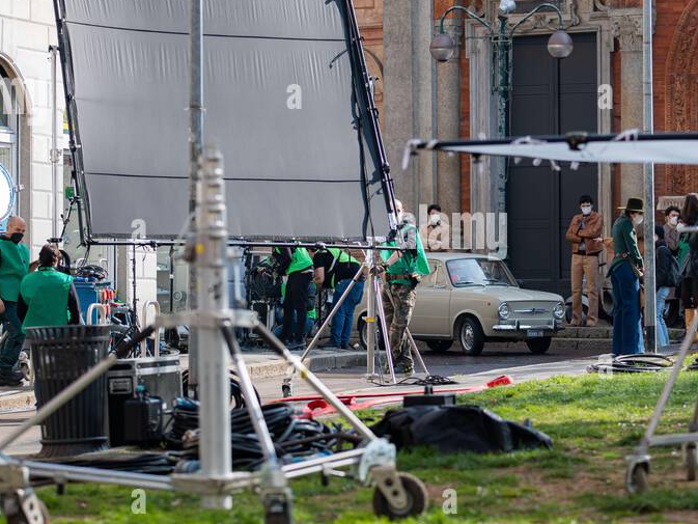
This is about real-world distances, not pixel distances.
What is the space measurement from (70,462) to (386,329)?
8.45 m

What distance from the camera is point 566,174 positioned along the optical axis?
4288 centimetres

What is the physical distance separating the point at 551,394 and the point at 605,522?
8.73 meters

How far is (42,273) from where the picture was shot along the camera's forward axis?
59.2 feet

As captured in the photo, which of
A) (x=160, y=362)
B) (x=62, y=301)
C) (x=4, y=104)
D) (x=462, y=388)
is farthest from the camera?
(x=4, y=104)

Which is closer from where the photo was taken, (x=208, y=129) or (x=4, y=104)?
(x=208, y=129)

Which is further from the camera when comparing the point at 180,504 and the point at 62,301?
the point at 62,301

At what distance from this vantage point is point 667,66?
41.8 m

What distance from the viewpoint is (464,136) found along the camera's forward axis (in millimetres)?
43921

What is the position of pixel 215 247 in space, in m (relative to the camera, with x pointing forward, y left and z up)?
(9.21, 0.64, 0.07)

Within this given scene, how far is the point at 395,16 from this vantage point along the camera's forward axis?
43.4 meters

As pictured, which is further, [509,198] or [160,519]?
[509,198]

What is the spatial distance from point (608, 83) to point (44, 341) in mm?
28947

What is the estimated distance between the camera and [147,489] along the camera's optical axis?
35.8 ft

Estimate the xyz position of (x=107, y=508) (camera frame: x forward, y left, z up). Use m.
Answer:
(11.26, 1.42, -1.45)

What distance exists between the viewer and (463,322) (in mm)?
30983

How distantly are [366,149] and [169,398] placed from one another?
3252 millimetres

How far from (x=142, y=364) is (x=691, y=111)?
93.9 feet

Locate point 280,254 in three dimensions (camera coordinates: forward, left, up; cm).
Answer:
(3181, 114, 12)

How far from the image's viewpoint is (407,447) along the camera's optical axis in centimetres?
1361

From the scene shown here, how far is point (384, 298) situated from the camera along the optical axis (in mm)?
23882

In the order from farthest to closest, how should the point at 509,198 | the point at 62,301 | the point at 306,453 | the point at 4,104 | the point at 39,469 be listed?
the point at 509,198 → the point at 4,104 → the point at 62,301 → the point at 306,453 → the point at 39,469

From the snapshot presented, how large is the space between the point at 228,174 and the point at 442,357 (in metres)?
13.8
